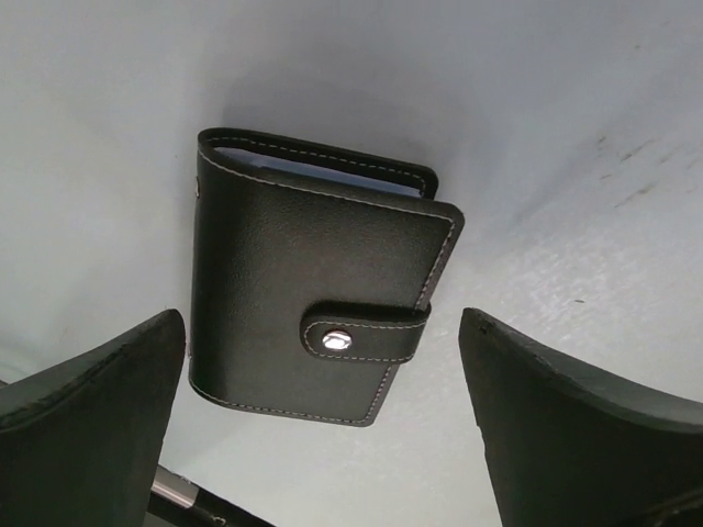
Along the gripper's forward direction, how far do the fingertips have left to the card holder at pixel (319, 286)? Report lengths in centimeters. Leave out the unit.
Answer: 0.7
